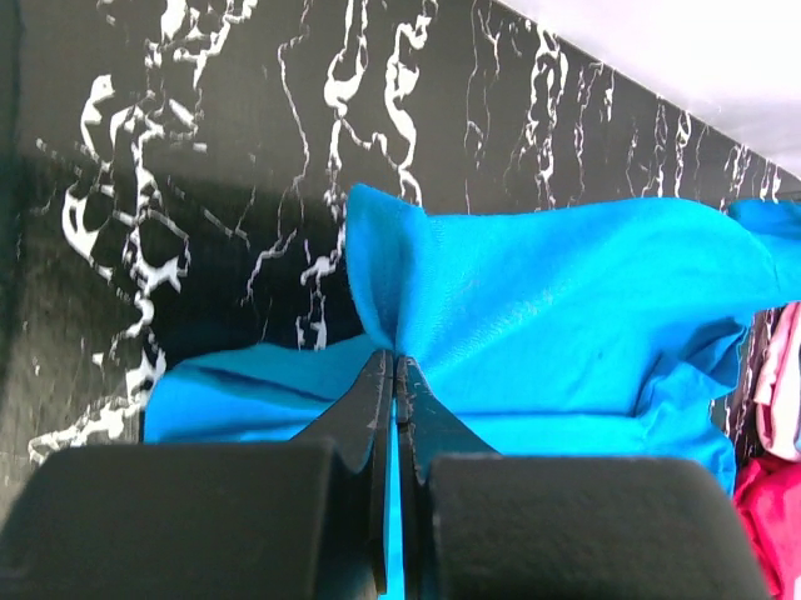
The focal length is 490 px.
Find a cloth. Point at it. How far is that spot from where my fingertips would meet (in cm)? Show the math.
Where the fingertips would meet: pixel (396, 368), depth ~ 14.9 cm
Cloth: pixel (777, 396), depth ~ 63.2 cm
Forward = object depth - fingertip depth = 63.2 - 14.9 = 48.3 cm
Right of the fingertips ~ 49.4 cm
Down from the fingertips ~ 10.2 cm
Distance = sqrt(forward**2 + right**2 + down**2) = sqrt(48.3**2 + 49.4**2 + 10.2**2) = 69.8 cm
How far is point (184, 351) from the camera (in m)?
0.236
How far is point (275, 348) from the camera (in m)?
0.257
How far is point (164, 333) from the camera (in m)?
0.231
